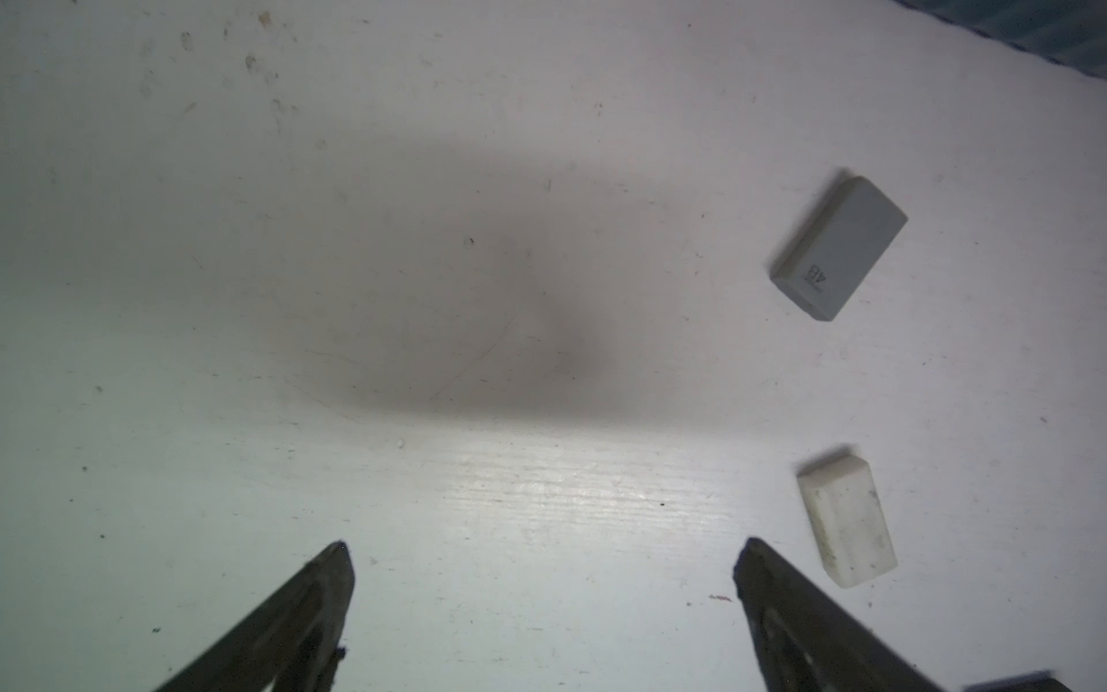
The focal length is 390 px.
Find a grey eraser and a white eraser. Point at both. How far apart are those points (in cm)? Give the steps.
Grey eraser: pixel (859, 222), depth ≈ 14.0 cm
White eraser: pixel (836, 488), depth ≈ 15.1 cm
Offset across the image ≈ 9.4 cm
Depth offset = 15.1 − 14.0 = 1.1 cm
Distance = √(offset across the image² + depth offset²) = √(9.4² + 1.1²) = 9.5 cm
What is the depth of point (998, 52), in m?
0.144
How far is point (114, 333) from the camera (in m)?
0.141
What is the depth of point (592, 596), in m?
0.161
